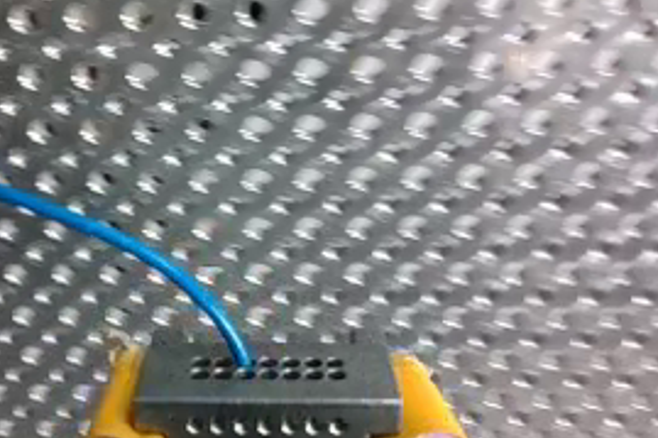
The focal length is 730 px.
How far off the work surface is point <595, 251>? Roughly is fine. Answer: 0.00m
